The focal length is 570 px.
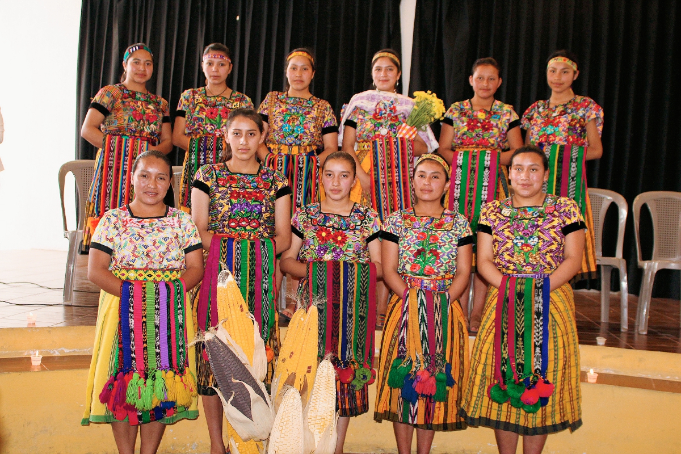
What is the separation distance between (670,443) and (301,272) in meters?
2.00

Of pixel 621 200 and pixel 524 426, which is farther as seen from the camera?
pixel 621 200

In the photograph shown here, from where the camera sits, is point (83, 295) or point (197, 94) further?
point (83, 295)

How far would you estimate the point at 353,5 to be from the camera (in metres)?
5.32

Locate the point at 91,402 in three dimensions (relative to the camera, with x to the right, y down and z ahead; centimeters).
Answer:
(-100, 70, 227)

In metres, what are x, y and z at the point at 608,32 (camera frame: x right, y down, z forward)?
(2.33, -1.69, 4.95)

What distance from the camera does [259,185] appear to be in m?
2.54

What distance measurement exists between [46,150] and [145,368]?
5214 mm

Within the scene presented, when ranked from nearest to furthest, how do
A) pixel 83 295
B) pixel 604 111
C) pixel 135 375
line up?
pixel 135 375, pixel 83 295, pixel 604 111

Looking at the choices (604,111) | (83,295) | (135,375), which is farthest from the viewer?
(604,111)

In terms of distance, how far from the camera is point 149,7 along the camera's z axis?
19.1 ft

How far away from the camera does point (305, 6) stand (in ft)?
17.9

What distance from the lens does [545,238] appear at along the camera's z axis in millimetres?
2416

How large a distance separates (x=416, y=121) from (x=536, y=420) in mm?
1737

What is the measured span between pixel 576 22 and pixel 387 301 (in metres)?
3.28

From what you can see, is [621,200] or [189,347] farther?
[621,200]

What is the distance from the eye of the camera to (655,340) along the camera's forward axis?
3314 millimetres

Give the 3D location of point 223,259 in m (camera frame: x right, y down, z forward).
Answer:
(-0.50, 0.14, 2.42)

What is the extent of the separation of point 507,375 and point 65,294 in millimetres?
2859

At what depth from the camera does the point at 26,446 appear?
2.75 m

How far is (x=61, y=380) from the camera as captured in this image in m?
2.79

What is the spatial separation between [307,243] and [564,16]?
3.74 m

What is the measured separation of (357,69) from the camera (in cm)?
533
